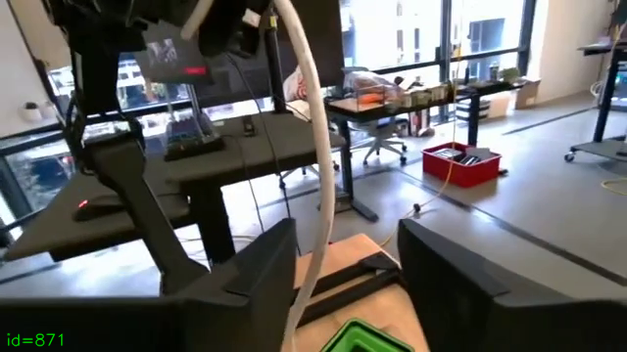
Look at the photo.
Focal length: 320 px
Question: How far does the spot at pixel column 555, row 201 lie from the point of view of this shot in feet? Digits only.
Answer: 7.5

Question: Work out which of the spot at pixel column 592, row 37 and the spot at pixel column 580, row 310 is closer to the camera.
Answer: spot at pixel column 580, row 310

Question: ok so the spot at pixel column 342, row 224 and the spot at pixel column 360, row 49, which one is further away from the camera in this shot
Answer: spot at pixel column 360, row 49

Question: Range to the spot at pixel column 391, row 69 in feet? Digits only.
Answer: 12.7

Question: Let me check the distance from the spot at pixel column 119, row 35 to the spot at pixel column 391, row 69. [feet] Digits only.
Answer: 12.8

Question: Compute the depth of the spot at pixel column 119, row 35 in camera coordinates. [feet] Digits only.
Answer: 1.0

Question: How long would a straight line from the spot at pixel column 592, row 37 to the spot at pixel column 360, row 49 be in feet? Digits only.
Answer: 12.4

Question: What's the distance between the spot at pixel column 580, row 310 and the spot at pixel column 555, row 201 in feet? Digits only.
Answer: 9.2

